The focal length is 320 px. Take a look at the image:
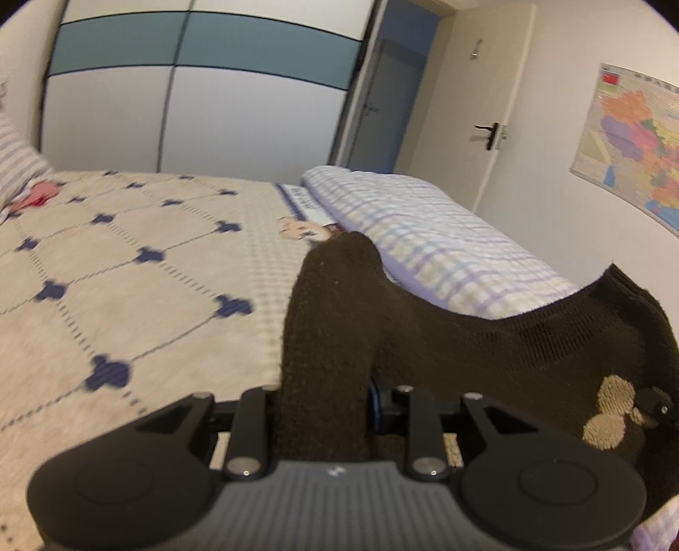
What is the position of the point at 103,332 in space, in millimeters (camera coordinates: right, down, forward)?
(-299, 43, 326)

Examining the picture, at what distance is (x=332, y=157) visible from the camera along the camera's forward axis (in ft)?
5.07

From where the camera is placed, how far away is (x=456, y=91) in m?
1.73

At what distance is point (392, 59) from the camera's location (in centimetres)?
276.5

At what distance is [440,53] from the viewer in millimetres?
1807

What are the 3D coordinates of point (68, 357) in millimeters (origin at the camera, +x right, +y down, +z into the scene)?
(-318, 70, 271)

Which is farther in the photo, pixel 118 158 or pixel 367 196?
pixel 118 158

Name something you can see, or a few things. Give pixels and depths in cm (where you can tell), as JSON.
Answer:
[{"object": "coloured map", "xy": [632, 140]}, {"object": "lilac checked quilt", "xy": [424, 237], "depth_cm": 67.0}, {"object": "cream door", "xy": [487, 106], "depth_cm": 152.1}, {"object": "bed", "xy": [127, 263], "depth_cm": 46.5}, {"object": "dark brown knitted garment", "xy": [487, 339]}, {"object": "wardrobe", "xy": [191, 93], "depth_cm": 113.1}]

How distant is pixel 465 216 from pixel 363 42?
3.540ft

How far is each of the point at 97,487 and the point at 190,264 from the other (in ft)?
1.73

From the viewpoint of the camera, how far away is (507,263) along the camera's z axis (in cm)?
72.4

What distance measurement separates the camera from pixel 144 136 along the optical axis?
3.831 ft

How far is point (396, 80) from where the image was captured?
2923mm

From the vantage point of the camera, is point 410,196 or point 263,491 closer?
point 263,491

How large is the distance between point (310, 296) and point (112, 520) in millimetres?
124

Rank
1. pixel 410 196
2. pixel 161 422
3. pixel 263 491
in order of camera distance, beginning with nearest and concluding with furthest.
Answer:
pixel 263 491
pixel 161 422
pixel 410 196

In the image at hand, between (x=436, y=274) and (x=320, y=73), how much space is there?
128.3cm

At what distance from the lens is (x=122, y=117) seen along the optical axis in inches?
41.99
